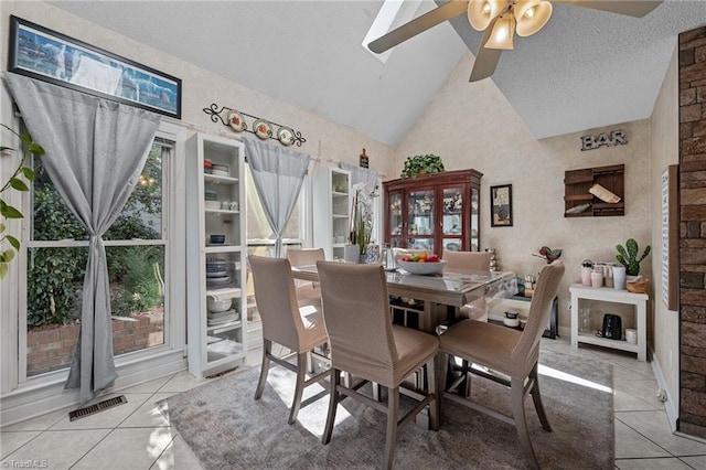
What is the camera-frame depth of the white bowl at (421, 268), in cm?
186.8
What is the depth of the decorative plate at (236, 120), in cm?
284.6
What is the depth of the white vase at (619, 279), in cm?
284.6
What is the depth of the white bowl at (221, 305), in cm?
252.2
